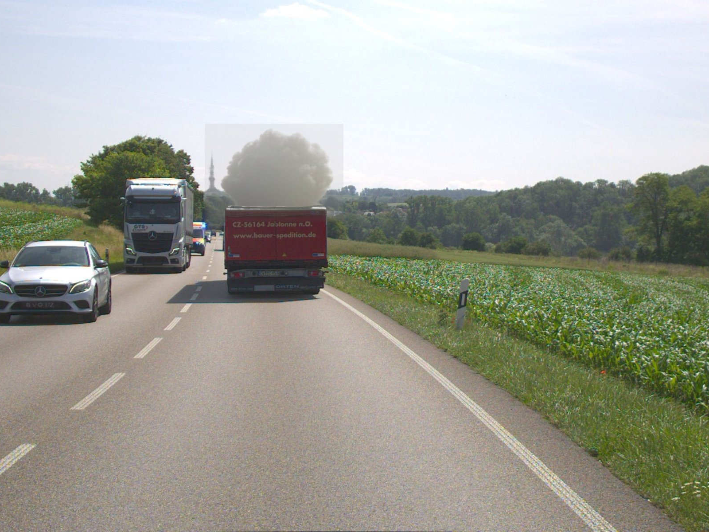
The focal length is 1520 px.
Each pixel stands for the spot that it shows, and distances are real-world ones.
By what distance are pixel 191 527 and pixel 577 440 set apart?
4456 millimetres

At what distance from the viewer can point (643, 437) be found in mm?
10867

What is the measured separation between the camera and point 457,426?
12.3 m

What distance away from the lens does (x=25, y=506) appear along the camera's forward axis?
28.0 ft

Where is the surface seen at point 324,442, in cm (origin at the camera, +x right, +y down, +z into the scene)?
(-23, 131, 1134)

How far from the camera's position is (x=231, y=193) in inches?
1440

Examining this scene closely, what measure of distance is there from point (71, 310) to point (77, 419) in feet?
51.2

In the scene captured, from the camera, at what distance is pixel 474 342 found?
20.3 meters

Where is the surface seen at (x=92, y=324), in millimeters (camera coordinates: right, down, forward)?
(-4466, 996, 25876)

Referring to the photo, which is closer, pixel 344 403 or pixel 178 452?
pixel 178 452

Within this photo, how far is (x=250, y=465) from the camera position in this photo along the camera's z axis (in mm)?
10209

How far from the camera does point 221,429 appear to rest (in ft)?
39.4

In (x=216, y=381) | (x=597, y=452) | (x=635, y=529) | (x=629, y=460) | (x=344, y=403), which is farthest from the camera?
(x=216, y=381)

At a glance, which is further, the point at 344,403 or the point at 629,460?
the point at 344,403

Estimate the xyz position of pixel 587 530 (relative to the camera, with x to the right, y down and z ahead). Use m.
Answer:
(1.23, 1.39, 8.03)

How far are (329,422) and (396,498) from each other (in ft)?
12.1

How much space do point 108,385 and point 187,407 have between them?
2236 millimetres

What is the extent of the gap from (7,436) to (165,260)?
2076 inches

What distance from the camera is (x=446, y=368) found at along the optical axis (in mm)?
17715

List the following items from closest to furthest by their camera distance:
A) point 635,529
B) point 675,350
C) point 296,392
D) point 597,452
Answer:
point 635,529 < point 597,452 < point 296,392 < point 675,350

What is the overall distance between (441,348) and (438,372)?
374cm

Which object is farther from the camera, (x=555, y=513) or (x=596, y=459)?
(x=596, y=459)

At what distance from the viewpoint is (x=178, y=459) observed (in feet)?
34.1
